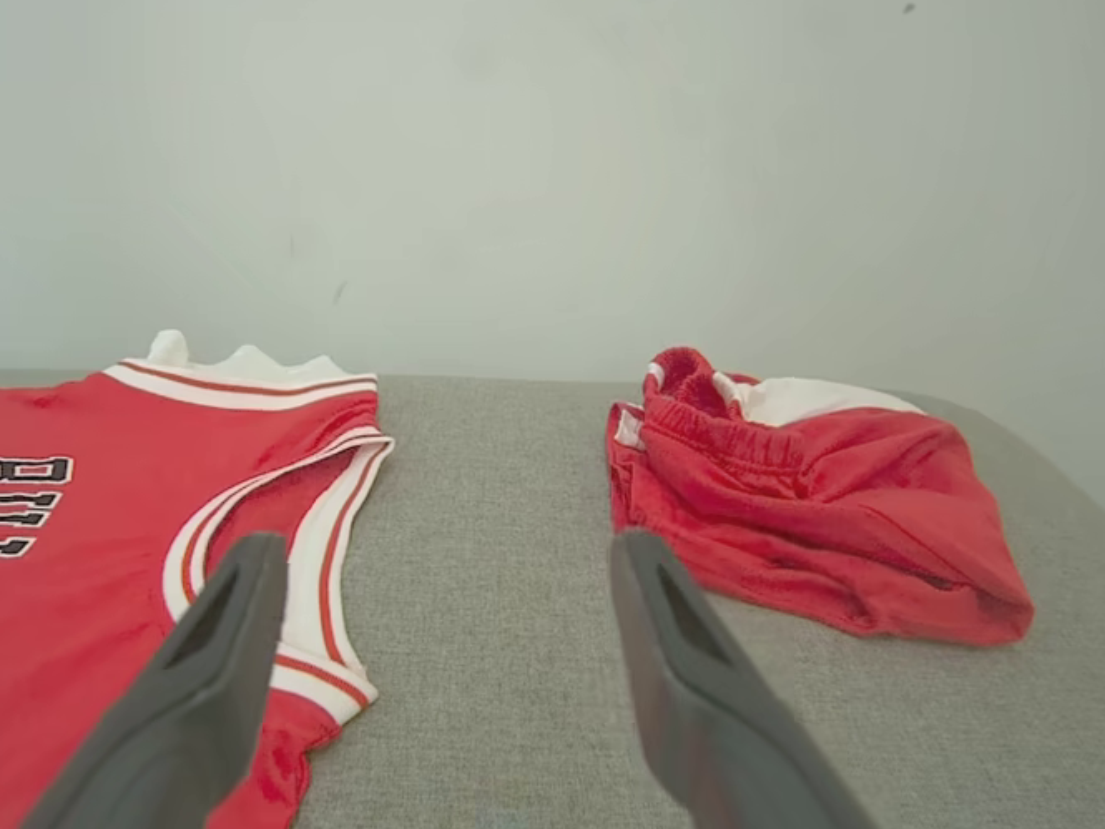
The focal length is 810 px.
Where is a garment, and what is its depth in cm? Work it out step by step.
Position in the image: (803, 484)
Endpoints: (607, 448), (1007, 548)
Apparent span = √((1007 − 607)² + (548 − 448)²) = 412 px
Physical span ≈ 16.2 cm
Depth = focal length × physical span / apparent span = 810 × 16.2 / 412 = 31.8 cm
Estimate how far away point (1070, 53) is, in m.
0.515
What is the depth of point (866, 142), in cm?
54.7
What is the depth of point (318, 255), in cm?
60.3
